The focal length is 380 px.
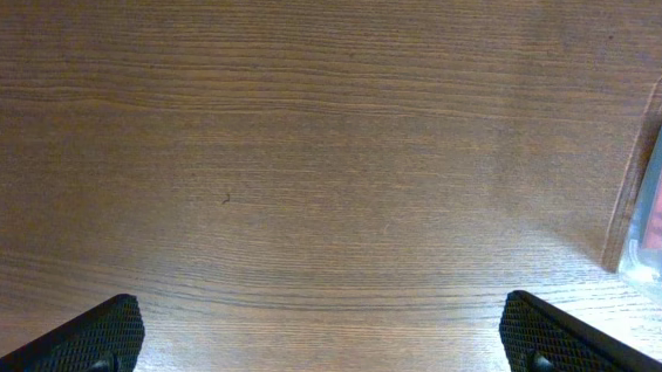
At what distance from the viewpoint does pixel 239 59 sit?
285mm

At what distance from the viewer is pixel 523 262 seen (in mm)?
319

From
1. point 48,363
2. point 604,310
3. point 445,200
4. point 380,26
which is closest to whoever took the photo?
point 48,363

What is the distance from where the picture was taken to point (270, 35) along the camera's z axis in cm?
28.2

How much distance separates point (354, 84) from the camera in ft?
0.95

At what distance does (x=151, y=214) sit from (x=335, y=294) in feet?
0.54

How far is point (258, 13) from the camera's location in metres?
0.28

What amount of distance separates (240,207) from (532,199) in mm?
236

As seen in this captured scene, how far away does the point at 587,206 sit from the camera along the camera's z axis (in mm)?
311

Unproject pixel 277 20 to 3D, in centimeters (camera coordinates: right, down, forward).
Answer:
(-4.0, -12.4, 28.0)

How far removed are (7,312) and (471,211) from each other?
0.40 meters

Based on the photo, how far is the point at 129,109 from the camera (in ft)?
0.95

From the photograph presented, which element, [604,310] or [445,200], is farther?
[604,310]

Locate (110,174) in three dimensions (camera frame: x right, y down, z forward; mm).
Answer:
(-175, -9, 298)

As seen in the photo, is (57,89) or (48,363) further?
(57,89)

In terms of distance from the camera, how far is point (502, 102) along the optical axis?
0.29 m

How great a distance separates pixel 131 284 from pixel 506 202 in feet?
1.04

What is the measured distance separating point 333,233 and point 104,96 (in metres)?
0.21

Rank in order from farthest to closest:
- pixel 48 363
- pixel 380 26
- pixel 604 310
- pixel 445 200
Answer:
pixel 604 310 > pixel 445 200 > pixel 380 26 > pixel 48 363

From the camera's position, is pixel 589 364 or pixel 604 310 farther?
pixel 604 310

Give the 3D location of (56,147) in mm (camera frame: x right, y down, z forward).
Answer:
(-216, -30, 294)

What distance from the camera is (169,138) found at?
0.29 m

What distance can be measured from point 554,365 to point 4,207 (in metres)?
0.38
